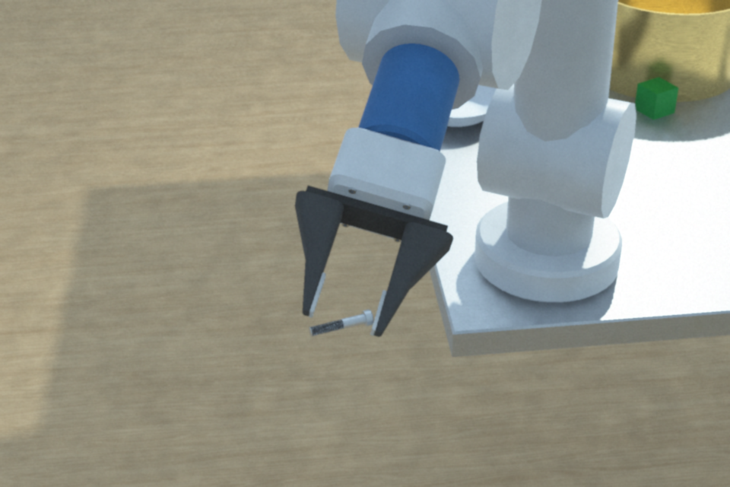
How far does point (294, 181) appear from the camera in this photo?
258.9cm

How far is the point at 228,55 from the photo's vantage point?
10.460 ft

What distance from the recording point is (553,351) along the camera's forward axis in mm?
2055

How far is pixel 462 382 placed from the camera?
1.99m

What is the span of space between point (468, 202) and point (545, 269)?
18.5cm

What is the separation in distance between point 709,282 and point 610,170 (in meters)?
0.17

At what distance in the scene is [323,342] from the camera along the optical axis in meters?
2.09

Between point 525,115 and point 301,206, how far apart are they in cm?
35.5

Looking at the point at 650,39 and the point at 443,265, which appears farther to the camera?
the point at 650,39

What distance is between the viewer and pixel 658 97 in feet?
4.24

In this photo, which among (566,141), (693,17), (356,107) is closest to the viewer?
(566,141)

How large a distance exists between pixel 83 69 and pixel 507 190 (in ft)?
7.80

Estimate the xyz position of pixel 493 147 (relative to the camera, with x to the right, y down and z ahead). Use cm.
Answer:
(11.4, -8.5, 96.5)

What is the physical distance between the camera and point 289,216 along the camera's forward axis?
2461 mm

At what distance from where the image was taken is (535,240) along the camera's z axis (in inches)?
39.66

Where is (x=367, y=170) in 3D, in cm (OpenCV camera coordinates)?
(0.2, -4.4, 65.5)

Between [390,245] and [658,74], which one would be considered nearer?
[658,74]
